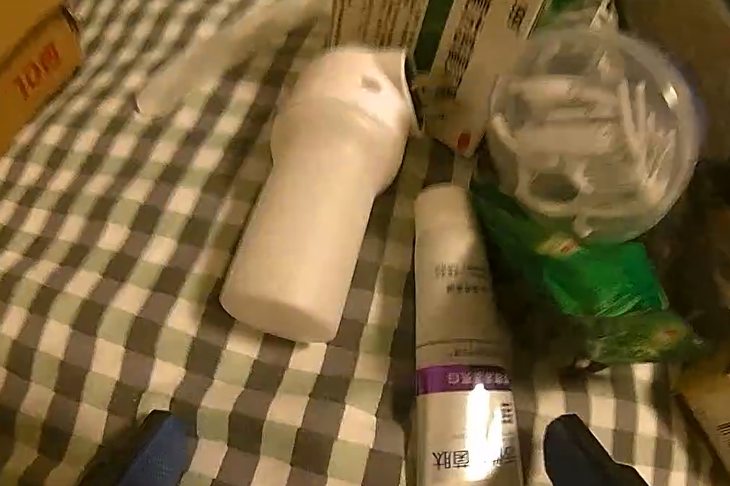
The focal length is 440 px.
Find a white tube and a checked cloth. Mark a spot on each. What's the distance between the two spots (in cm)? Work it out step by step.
White tube: at (465, 418), depth ≈ 10.3 cm
Checked cloth: at (43, 259), depth ≈ 12.3 cm
Gap across the image ≈ 14.1 cm
Depth gap = 12.3 − 10.3 = 2.0 cm
Straight-line distance = √(gap across the image² + depth gap²) = √(14.1² + 2.0²) = 14.2 cm
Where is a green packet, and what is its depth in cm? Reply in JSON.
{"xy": [584, 281], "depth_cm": 9.5}
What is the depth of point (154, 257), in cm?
13.1
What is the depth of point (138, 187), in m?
0.143
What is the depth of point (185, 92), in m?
0.168
